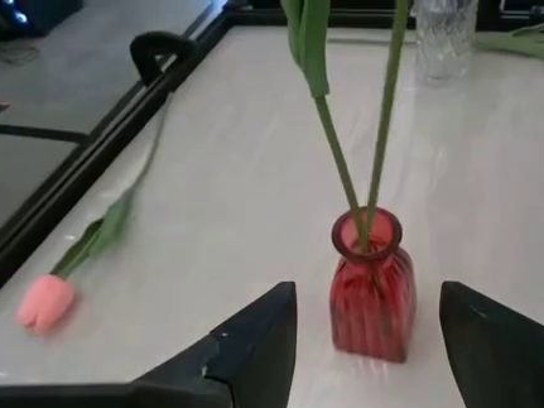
Q: Tell me which way, left or right, the TCP should go for the red vase located at 371,287. Format: JSON
A: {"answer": "right"}
